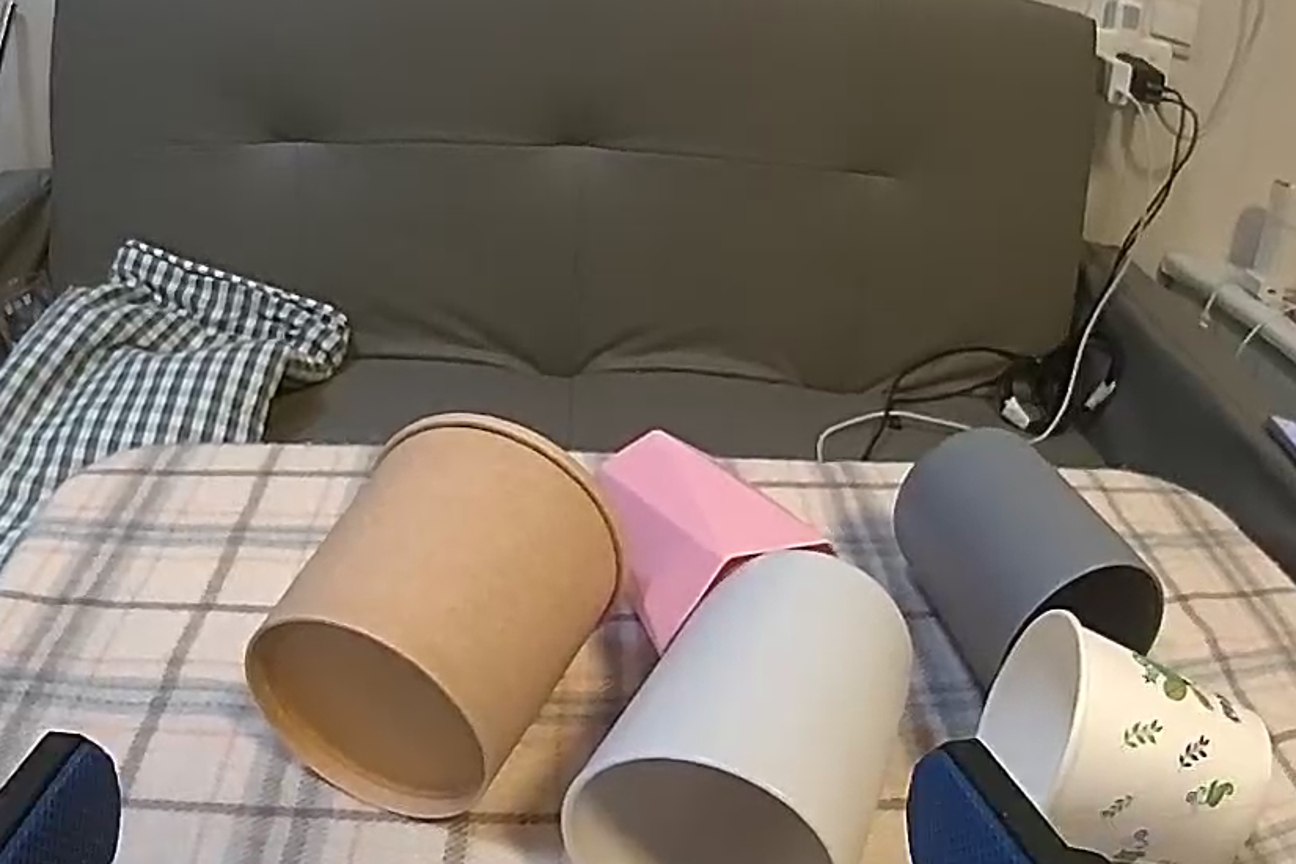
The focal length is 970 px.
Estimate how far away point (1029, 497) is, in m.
0.300
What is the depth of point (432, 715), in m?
0.249
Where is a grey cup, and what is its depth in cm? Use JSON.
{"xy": [1017, 549], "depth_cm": 28.5}
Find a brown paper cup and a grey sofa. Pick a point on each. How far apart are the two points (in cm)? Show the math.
Brown paper cup: pixel (435, 615), depth ≈ 23.0 cm
Grey sofa: pixel (575, 181), depth ≈ 93.4 cm
Offset in the image plane ≈ 33.3 cm
Depth offset = 93.4 - 23.0 = 70.4 cm
Distance = sqrt(offset in the image plane^2 + depth offset^2) = sqrt(33.3^2 + 70.4^2) = 77.9 cm
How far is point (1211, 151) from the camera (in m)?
0.978
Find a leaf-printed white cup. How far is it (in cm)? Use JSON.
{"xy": [1133, 754], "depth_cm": 20.9}
